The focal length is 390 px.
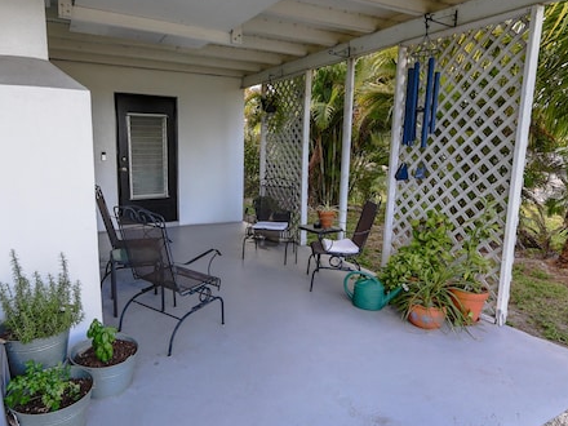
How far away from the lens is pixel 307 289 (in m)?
3.70

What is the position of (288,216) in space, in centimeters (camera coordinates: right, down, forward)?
(4, 4, 499)

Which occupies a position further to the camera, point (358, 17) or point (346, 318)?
point (358, 17)

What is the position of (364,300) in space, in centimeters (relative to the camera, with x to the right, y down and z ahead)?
(64, 71, 328)

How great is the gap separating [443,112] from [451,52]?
50cm

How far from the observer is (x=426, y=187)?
3786 mm

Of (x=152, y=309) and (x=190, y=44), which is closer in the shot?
(x=152, y=309)

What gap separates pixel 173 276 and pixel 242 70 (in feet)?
14.3

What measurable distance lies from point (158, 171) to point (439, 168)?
4030mm

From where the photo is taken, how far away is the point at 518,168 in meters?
3.04

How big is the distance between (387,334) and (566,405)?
0.99 metres

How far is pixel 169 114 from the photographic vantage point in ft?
19.3

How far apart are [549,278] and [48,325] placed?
15.6ft

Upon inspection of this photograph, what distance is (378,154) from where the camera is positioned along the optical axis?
6.60 meters

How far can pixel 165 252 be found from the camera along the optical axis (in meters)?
2.46

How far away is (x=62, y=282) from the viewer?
6.54 ft

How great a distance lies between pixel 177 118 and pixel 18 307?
4.53 metres

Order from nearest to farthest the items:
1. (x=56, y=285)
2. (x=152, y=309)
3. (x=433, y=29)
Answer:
(x=56, y=285)
(x=152, y=309)
(x=433, y=29)

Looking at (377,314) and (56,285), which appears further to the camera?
(377,314)

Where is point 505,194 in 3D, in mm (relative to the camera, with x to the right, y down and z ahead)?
(1632, -138, 3161)

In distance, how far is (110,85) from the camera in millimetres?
5289

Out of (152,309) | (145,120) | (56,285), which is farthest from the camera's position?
(145,120)

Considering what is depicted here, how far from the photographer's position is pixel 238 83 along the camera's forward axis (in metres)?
6.40
